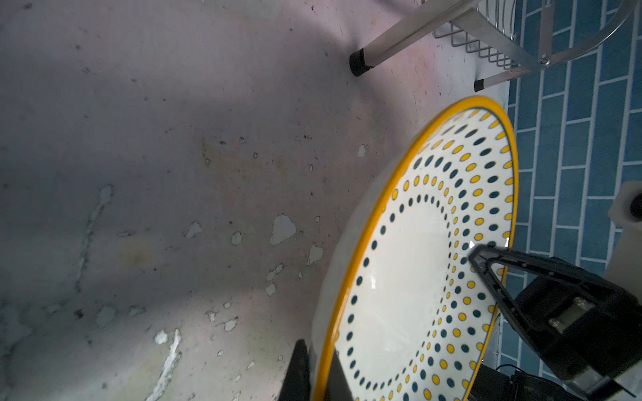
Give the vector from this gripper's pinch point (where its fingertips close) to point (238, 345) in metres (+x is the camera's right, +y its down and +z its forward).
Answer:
(-0.046, 0.024, 0.042)

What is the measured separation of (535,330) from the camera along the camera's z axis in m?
0.17

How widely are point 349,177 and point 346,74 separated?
0.249 ft

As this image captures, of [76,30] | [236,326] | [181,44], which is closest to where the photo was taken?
[76,30]

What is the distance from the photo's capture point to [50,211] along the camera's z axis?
8.5 centimetres

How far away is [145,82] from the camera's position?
0.10m

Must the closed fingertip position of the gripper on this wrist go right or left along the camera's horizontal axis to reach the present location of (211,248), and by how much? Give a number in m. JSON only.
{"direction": "left", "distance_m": 0.056}

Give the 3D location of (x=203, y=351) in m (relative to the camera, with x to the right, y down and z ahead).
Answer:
(-0.061, 0.071, 0.125)

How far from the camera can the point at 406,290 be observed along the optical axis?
152mm

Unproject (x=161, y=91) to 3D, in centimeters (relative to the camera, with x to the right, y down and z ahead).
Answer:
(-7.0, -5.3, 10.3)

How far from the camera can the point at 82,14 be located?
0.09 meters

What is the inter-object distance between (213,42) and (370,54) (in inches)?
4.36

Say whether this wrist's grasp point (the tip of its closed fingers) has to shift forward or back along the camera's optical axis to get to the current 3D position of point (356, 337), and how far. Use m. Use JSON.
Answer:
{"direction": "forward", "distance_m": 0.029}

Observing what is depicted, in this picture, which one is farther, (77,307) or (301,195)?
(301,195)

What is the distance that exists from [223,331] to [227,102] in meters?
0.12

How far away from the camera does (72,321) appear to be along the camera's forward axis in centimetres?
9.1

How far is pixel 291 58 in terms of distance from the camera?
14.4 cm

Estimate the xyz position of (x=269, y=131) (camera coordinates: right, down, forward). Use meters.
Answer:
(-0.028, -0.048, 0.138)

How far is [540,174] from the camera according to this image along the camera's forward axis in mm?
538

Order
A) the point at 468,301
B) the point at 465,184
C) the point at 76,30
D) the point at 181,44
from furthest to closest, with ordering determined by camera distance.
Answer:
the point at 468,301, the point at 465,184, the point at 181,44, the point at 76,30

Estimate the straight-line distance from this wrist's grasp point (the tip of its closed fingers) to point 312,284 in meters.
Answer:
0.08

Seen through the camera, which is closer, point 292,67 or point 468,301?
point 292,67

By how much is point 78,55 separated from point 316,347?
0.13 meters

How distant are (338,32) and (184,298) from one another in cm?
19.5

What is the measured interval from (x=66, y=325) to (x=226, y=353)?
74mm

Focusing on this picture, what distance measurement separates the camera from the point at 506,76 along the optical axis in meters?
0.34

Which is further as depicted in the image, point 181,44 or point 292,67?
point 292,67
